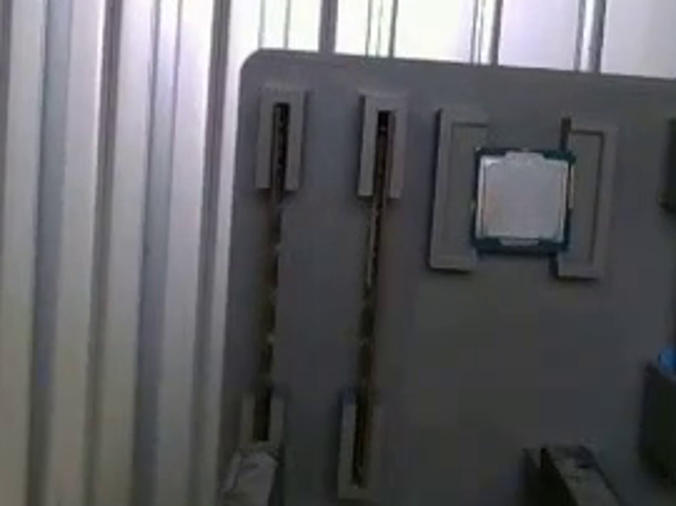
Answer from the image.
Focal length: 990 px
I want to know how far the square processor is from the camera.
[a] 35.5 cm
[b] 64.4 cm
a
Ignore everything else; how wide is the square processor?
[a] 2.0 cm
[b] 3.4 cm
b
